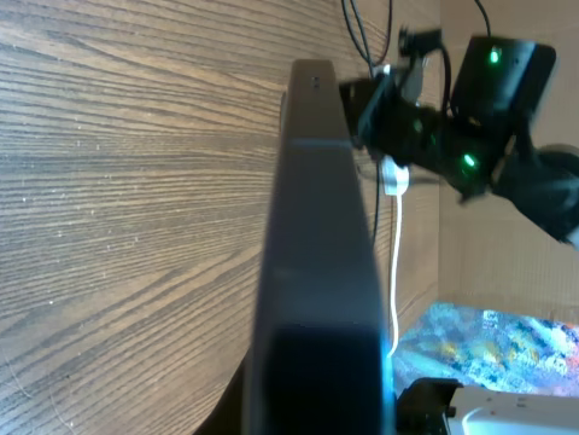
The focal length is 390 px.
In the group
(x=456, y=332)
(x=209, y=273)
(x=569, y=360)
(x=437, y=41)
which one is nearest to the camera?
(x=209, y=273)

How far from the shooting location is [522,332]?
90.2 centimetres

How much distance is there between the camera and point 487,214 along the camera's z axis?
2.933ft

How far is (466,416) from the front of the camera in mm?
385

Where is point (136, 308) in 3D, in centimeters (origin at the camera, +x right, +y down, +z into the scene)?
(-11.2, 6.7, 28.5)

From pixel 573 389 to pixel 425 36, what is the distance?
34.43 inches

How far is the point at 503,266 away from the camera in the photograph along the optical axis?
890mm

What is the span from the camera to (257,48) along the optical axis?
0.382 meters

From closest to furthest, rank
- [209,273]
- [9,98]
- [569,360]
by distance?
[9,98], [209,273], [569,360]

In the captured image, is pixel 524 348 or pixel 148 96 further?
pixel 524 348

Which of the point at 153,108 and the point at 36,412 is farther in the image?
the point at 153,108

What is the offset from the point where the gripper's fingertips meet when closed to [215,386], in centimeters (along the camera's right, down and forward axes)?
(-6.5, 11.9, 25.9)

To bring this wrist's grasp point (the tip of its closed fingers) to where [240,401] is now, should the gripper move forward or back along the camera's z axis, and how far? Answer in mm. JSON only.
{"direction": "back", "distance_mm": 35}

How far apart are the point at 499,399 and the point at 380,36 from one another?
0.523 metres

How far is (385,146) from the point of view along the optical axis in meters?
0.384

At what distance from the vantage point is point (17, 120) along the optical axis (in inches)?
8.55

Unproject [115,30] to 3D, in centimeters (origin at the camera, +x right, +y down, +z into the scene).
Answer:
(-11.8, -12.7, 26.2)

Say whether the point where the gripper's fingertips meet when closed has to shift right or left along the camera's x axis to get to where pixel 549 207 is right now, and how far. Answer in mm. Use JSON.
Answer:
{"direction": "right", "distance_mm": 202}

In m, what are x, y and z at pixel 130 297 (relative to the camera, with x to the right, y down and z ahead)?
(-0.115, 0.058, 0.281)

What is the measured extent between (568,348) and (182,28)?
3.214 feet

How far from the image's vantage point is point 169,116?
0.302 m

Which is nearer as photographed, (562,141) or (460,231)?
(562,141)

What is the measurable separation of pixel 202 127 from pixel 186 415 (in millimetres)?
243

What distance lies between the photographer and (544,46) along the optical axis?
0.981ft

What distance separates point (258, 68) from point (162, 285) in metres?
0.227

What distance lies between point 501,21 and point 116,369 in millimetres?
946

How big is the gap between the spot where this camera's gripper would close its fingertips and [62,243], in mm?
201
